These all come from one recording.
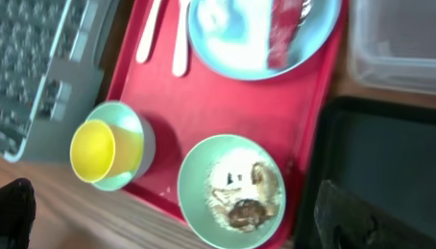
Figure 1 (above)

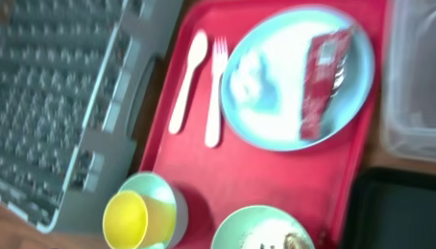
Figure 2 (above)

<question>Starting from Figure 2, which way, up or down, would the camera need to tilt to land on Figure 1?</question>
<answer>down</answer>
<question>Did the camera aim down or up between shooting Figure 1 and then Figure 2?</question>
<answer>up</answer>
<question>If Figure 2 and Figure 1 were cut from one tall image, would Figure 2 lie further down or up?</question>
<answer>up</answer>
